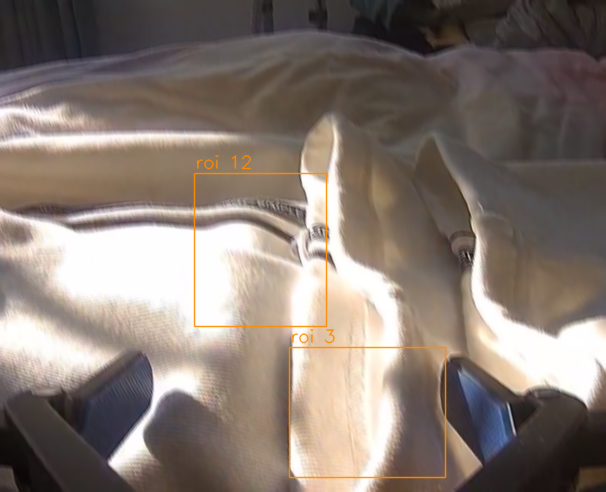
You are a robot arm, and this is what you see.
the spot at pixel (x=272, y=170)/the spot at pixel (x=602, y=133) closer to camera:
the spot at pixel (x=272, y=170)
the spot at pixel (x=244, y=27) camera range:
157 centimeters
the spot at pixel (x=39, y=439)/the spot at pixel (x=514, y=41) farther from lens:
the spot at pixel (x=514, y=41)
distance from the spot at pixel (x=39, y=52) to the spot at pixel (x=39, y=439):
177 centimeters
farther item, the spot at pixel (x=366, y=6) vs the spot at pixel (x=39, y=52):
the spot at pixel (x=39, y=52)
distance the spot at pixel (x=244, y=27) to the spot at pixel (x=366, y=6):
43 centimeters
